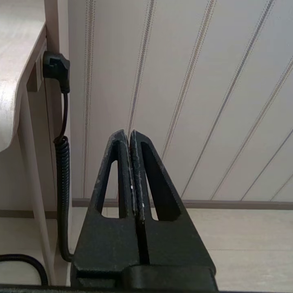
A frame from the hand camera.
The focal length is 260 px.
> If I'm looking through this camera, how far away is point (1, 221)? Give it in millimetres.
930 millimetres
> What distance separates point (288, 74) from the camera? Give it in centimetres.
68.8 centimetres
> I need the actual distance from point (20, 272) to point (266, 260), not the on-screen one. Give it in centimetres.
88.8 centimetres
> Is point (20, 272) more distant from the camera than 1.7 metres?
no
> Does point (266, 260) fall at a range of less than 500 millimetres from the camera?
no
